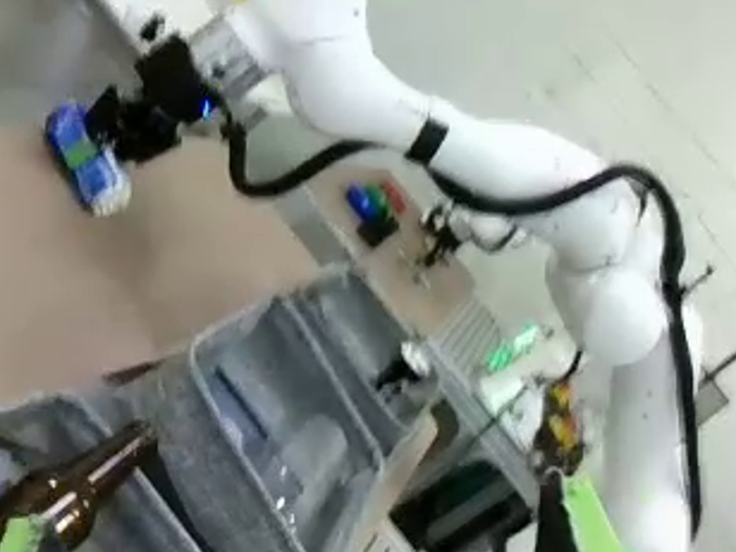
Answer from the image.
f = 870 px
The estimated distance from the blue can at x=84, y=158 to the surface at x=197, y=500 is 17.2 in.
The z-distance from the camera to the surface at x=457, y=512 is 102.5 in.
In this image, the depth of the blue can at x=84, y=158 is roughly 34.9 in.
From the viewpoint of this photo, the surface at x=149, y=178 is 42.2 in away.
